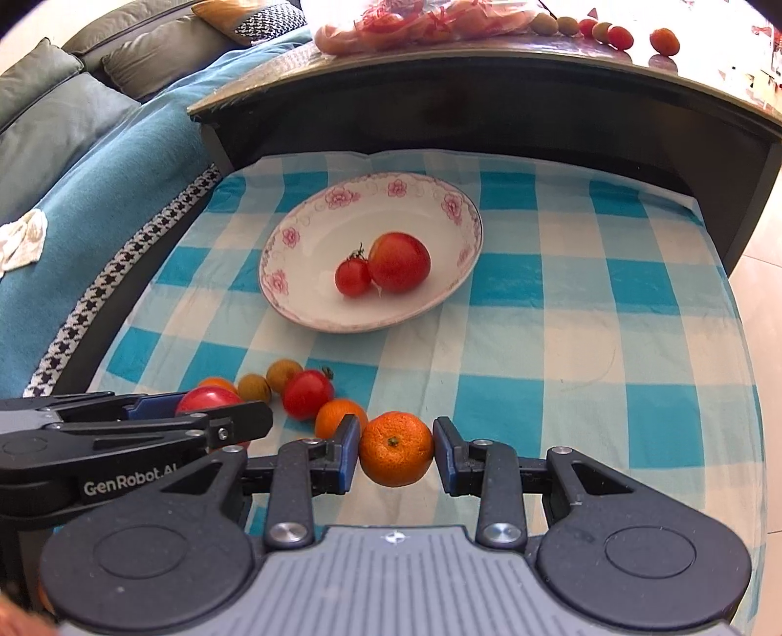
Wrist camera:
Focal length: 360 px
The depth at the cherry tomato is 27.1 cm.
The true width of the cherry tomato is 2.8 cm.
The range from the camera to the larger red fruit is 25.2 cm.
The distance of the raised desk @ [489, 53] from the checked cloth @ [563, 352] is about 23.8 cm.
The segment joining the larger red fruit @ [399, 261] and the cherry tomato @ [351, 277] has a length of 4.1 cm.
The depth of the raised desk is 21.3 cm.
